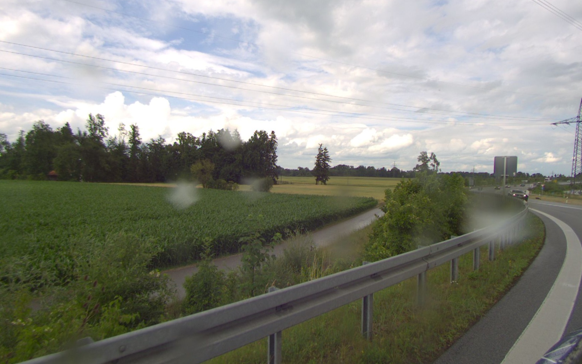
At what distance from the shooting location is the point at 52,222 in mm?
29050

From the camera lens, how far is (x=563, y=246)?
9.08 m

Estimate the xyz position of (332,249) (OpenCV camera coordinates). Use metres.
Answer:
(2.94, 4.63, 25.46)

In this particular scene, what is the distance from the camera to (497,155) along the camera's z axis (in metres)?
15.9

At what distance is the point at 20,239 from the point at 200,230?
11388 millimetres

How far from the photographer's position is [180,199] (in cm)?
5388

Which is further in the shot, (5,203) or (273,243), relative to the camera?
(5,203)

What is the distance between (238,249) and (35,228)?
1571 centimetres

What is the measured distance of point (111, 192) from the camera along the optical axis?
6754 cm

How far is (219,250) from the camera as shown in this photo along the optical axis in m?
25.9

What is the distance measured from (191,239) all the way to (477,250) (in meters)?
19.0

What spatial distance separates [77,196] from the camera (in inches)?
2156

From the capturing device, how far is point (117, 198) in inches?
2153

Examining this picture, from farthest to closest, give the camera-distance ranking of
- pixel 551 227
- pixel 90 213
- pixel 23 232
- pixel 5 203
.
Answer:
1. pixel 5 203
2. pixel 90 213
3. pixel 23 232
4. pixel 551 227

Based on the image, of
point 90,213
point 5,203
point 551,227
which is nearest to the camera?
point 551,227

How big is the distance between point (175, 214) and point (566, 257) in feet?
111

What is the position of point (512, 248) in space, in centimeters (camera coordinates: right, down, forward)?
(515, 150, 856)

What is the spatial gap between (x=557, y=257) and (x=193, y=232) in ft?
71.4

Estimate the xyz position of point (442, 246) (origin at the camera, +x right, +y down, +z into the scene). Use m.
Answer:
(4.97, 2.06, 11.96)

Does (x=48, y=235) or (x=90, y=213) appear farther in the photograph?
(x=90, y=213)

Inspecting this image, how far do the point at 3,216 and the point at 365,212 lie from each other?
4297 cm

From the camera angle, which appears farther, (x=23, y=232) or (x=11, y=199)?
(x=11, y=199)

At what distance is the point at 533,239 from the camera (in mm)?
10102
